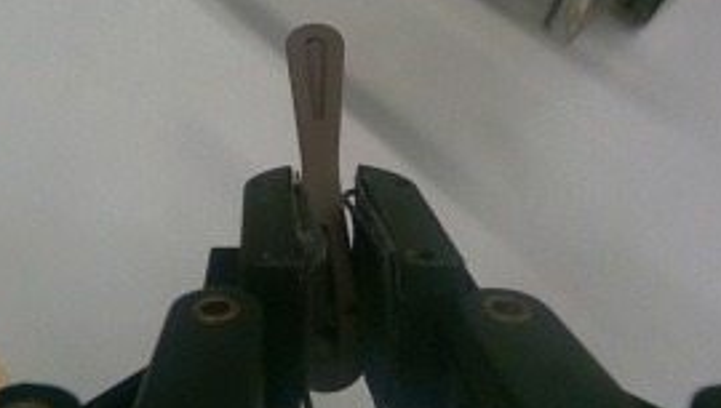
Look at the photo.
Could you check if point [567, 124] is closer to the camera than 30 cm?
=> yes
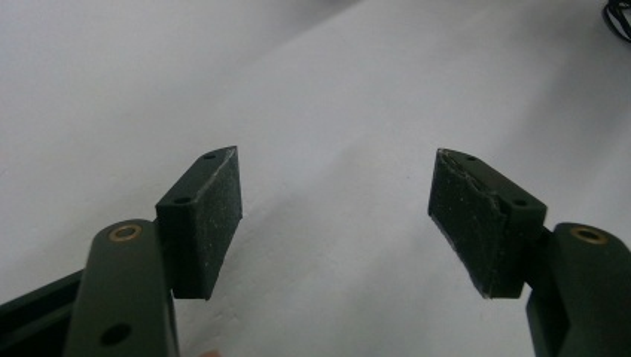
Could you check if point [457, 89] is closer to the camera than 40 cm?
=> yes
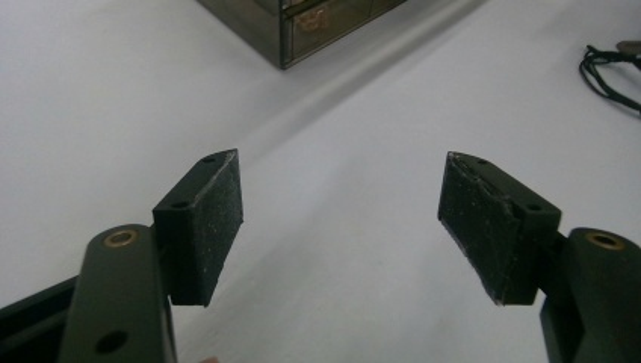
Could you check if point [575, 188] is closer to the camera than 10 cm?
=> no
